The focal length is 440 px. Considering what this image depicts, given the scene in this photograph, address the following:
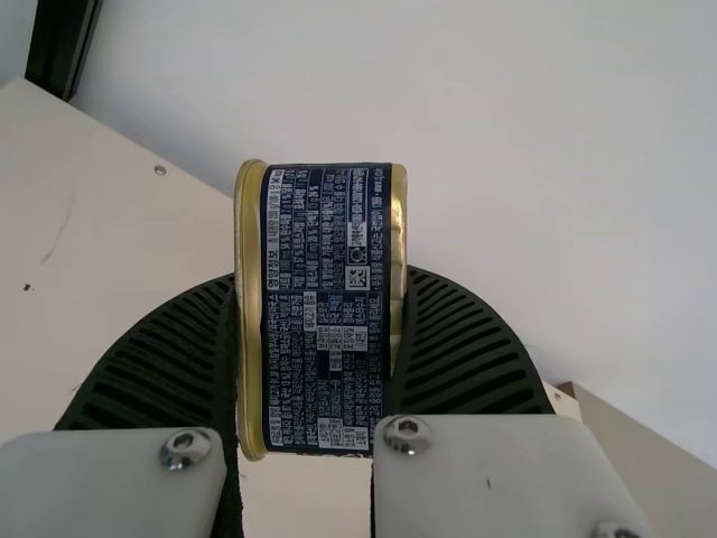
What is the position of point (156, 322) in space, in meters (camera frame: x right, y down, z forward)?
(-0.047, 0.014, 0.102)

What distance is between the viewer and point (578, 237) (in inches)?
24.76

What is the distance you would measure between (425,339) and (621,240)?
63.6 centimetres

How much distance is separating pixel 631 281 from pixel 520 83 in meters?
0.395

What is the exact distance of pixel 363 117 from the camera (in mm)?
525

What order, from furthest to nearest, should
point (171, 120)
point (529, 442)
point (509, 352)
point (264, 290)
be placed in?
point (171, 120) > point (264, 290) > point (509, 352) > point (529, 442)

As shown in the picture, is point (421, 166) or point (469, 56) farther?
point (421, 166)

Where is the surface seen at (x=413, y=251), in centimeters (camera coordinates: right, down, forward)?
(8.7, -1.6, 69.1)

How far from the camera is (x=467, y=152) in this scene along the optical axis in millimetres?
548

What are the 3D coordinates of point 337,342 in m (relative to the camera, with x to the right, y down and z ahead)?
(-0.005, 0.021, 0.114)

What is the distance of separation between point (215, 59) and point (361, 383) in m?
0.483

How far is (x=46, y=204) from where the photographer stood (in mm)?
432

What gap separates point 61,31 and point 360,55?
0.993 feet

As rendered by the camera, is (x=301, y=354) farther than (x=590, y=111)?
No

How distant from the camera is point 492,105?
499 mm

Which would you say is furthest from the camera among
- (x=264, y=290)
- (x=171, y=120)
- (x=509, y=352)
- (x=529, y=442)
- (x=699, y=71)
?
(x=171, y=120)

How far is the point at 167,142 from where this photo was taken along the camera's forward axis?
57.7 centimetres

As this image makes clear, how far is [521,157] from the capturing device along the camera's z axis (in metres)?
0.544

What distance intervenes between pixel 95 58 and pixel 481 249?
56.5cm

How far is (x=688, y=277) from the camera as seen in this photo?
25.69 inches

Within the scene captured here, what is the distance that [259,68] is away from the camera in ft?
1.613

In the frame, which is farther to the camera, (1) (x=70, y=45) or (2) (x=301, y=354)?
(1) (x=70, y=45)

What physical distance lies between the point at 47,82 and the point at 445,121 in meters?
0.451
